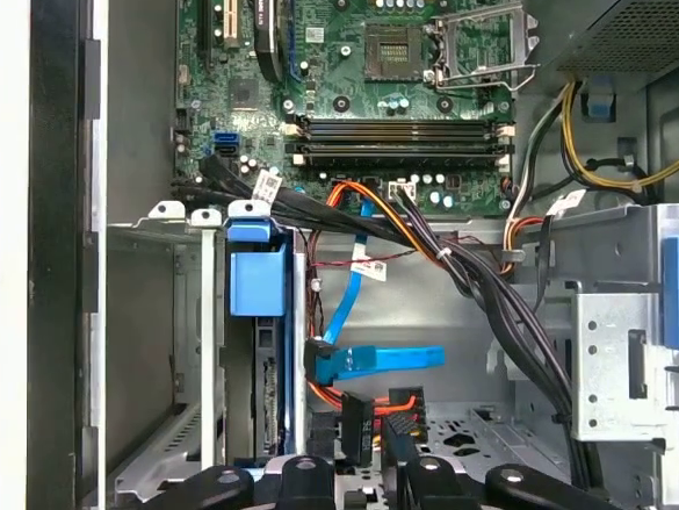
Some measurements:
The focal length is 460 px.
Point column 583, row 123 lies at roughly 0.353 metres from the camera.
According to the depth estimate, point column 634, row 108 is 0.355 metres from the camera.
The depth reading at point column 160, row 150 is 0.302 metres.
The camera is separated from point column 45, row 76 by 0.174 metres.
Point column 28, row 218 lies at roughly 0.172 metres from the camera.
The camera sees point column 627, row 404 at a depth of 0.191 metres.
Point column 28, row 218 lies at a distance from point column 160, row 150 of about 0.141 metres.
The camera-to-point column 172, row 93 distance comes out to 0.328 metres.
